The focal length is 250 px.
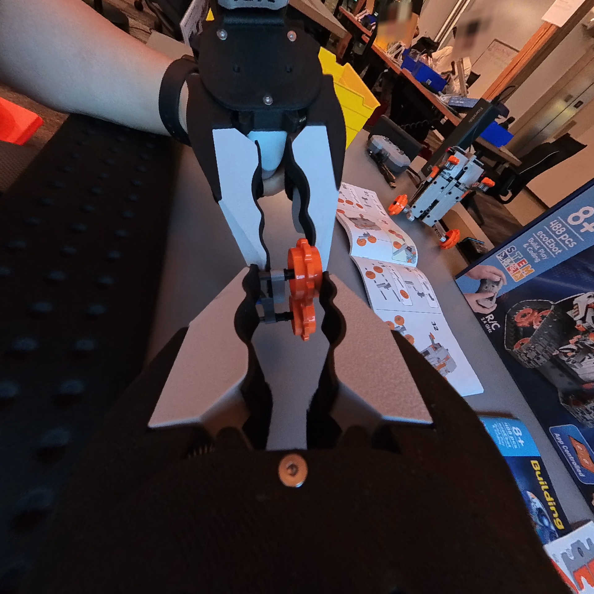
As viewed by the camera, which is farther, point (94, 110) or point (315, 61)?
point (94, 110)

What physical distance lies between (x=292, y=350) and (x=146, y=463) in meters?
0.162

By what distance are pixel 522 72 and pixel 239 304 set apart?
392.2 cm

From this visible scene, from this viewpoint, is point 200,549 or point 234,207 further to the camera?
point 234,207

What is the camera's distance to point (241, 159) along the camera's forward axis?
0.145 m

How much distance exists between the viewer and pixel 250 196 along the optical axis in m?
0.147

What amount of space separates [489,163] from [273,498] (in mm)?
3747

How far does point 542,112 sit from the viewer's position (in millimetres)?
4839

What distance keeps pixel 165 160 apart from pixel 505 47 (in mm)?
6948

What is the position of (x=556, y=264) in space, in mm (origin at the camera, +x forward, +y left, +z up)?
(294, -307, 38)

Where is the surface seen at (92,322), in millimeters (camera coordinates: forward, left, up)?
(140, 115, -15)

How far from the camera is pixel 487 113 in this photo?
0.548 meters

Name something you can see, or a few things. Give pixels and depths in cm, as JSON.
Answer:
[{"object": "open instruction booklet", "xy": [402, 289], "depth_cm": 32.1}, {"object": "grey beam", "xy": [273, 289], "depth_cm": 14.6}, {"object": "remote controller", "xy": [389, 154], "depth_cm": 55.4}]

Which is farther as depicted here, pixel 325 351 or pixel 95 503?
pixel 325 351

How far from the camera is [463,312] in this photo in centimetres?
36.5

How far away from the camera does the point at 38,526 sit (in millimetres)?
96

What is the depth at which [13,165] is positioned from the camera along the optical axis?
0.292 metres

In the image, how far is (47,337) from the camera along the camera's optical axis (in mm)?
128
